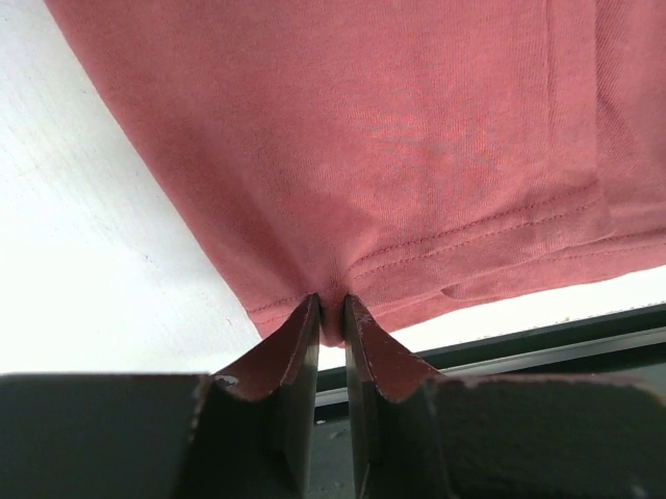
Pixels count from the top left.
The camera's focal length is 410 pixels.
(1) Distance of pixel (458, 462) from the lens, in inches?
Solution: 1.2 inches
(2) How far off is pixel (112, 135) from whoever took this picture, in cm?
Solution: 13.2 centimetres
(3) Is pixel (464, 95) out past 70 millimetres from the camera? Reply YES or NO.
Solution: YES
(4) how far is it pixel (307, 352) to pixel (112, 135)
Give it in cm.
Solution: 9.5 centimetres
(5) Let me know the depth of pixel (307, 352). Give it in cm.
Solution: 9.9 centimetres
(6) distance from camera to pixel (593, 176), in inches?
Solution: 5.4 inches
